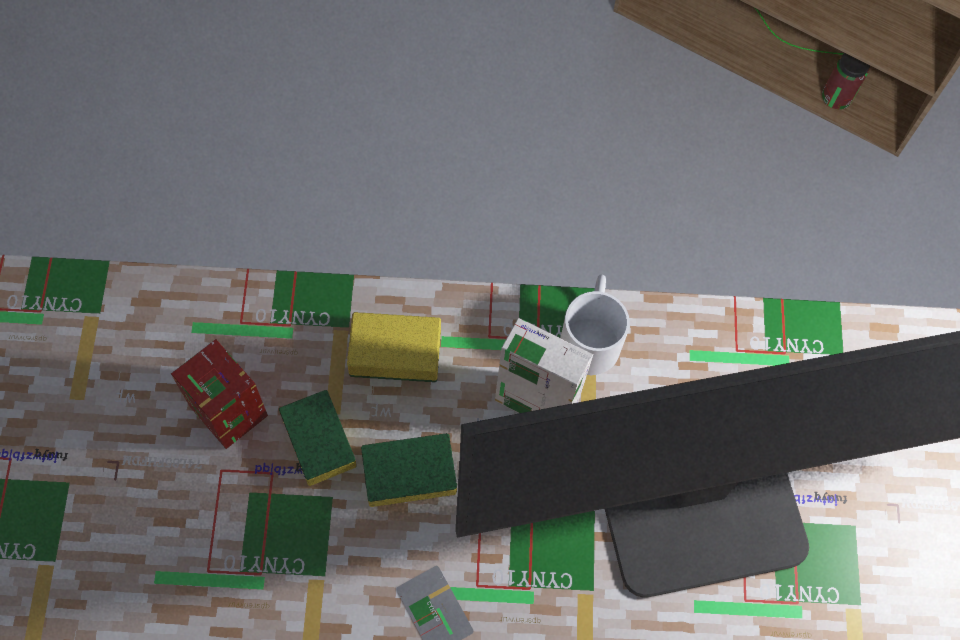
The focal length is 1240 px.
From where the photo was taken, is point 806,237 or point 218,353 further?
point 806,237

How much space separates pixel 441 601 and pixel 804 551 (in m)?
0.417

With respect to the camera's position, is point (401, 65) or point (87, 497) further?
point (401, 65)

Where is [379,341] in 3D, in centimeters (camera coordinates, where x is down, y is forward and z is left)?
(2.5, 146.8, 11.9)

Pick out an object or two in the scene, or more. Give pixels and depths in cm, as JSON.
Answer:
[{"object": "box", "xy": [220, 393], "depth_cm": 135.7}, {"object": "sponge", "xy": [409, 470], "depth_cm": 141.8}]

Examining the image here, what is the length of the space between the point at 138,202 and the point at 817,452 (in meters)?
1.621

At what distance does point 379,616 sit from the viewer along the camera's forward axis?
1.384m

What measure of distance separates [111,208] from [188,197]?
0.152 m

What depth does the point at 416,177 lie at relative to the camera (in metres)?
2.512

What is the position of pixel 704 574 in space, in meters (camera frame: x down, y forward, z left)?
(0.287, 1.404, -0.253)

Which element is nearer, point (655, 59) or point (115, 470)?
point (115, 470)

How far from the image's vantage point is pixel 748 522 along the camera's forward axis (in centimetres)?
142.8

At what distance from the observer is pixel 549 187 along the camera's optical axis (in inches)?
98.93

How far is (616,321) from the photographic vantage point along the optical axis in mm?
1492

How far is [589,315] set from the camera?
1.515 meters

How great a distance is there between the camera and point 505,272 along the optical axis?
2.437m

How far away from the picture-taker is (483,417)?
147.8cm

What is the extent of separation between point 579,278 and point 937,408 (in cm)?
127.1
